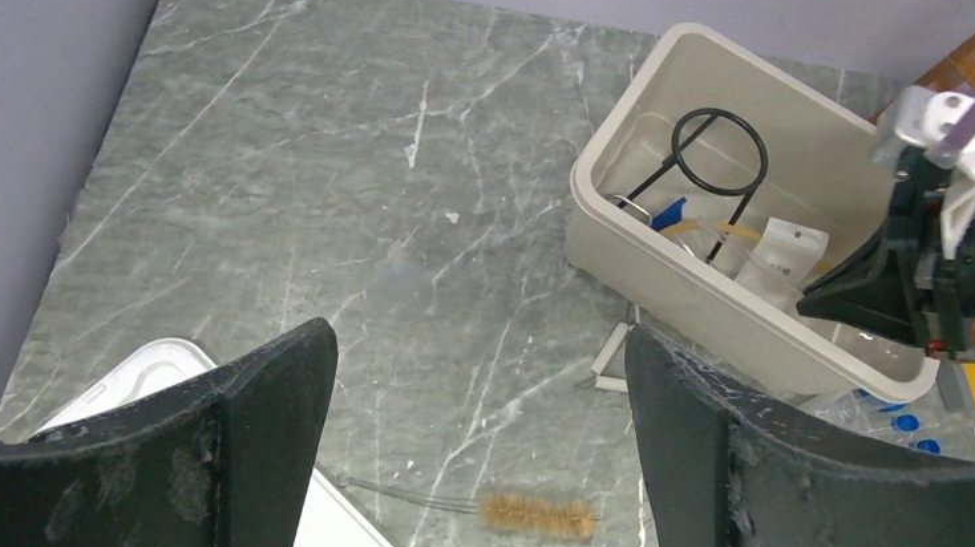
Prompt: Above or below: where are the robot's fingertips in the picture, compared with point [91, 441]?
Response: In the picture, the robot's fingertips are above point [91, 441].

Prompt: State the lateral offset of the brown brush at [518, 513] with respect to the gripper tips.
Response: Something like 17 mm right.

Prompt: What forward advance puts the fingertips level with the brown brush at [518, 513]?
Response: Still 46 mm.

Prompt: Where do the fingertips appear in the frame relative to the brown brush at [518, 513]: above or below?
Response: In the frame, the fingertips are above the brown brush at [518, 513].

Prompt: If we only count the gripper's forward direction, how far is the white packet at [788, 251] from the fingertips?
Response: About 248 mm along the axis.

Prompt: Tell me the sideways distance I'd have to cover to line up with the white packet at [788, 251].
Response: Best guess: 256 mm right.

